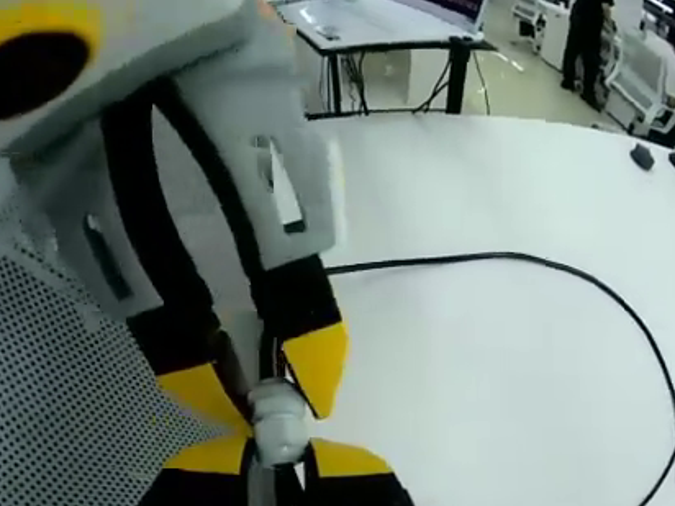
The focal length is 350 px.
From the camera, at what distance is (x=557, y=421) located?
0.234 m

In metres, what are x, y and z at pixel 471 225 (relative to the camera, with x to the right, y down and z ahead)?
(0.151, -0.033, 0.370)

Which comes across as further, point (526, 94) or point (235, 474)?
point (526, 94)

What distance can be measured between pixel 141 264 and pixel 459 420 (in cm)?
25.6

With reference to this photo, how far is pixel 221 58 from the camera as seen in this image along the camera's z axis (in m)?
0.064

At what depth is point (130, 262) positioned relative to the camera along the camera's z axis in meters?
0.077

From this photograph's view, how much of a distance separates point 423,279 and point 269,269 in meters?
0.258

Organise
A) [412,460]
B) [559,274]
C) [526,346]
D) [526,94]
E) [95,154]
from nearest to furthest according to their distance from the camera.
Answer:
1. [95,154]
2. [412,460]
3. [526,346]
4. [559,274]
5. [526,94]

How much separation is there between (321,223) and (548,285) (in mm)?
334

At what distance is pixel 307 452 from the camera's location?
0.313 ft

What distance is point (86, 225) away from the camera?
0.233 feet

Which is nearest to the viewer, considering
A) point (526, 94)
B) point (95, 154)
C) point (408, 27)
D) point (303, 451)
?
point (95, 154)

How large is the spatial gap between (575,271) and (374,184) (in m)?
0.263

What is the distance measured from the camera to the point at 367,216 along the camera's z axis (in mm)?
373

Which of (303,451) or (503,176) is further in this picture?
(503,176)

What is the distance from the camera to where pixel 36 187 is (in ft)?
0.204

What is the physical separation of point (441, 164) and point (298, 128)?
0.402 metres

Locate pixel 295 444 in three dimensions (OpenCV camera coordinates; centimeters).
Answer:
(-1.2, 6.0, 9.6)

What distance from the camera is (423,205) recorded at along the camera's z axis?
0.386 m

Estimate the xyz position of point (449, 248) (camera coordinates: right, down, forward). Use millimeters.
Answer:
(117, -7, 348)

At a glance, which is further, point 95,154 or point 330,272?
point 330,272

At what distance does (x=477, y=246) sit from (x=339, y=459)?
0.311m

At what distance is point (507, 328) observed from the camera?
29.2 cm
